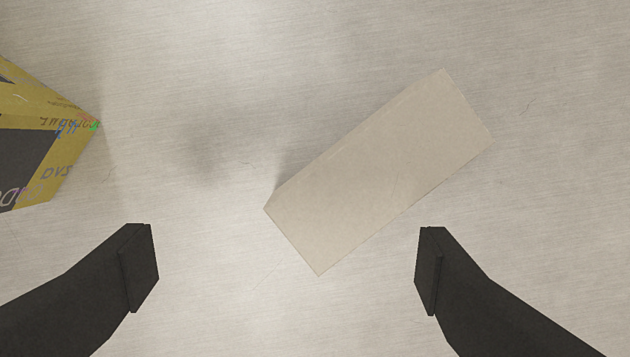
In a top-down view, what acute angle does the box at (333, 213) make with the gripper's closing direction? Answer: 39 degrees
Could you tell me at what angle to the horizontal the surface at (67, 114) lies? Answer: 90 degrees
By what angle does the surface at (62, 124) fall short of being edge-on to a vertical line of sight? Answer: 0 degrees
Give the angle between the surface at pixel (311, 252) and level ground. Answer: 0 degrees
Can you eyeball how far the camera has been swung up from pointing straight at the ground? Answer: 7 degrees
